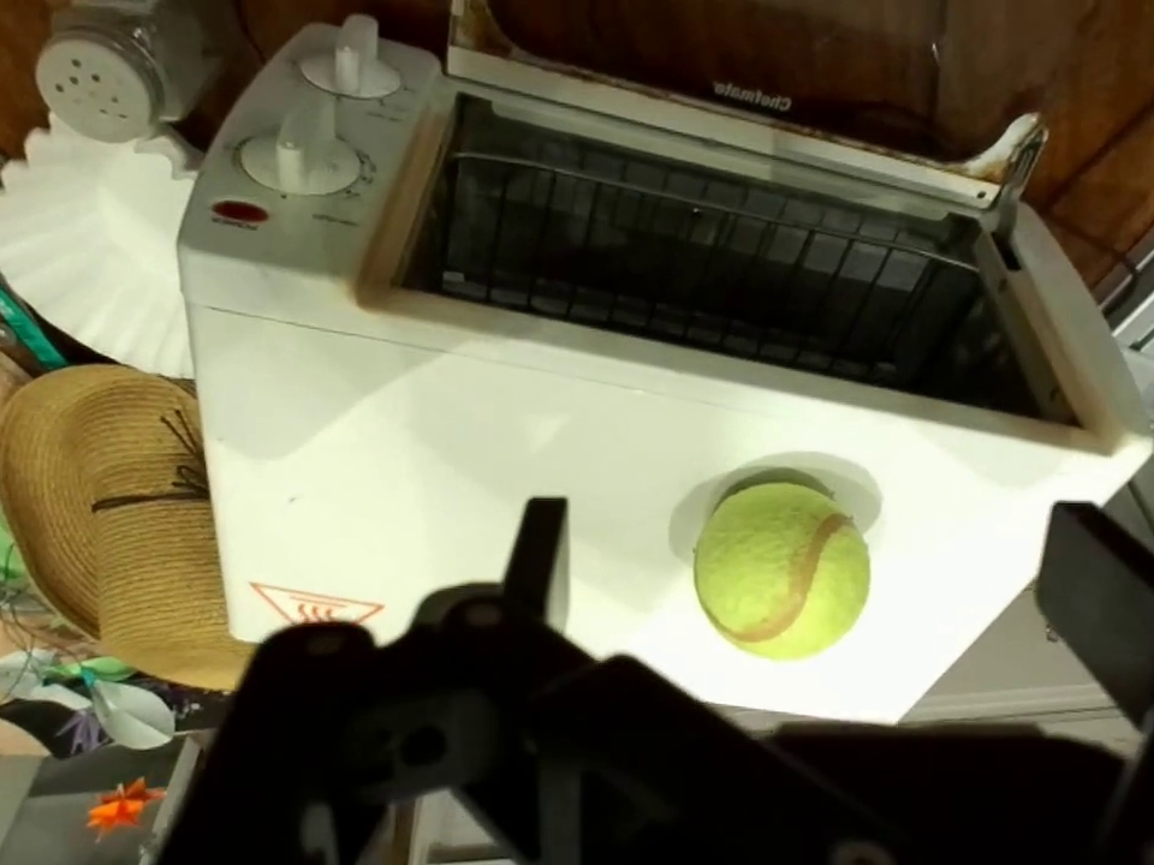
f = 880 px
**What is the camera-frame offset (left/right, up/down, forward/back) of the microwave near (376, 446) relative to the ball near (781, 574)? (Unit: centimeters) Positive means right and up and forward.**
-14.3, 4.3, 2.2

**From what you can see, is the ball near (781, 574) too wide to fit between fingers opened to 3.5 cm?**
Yes.

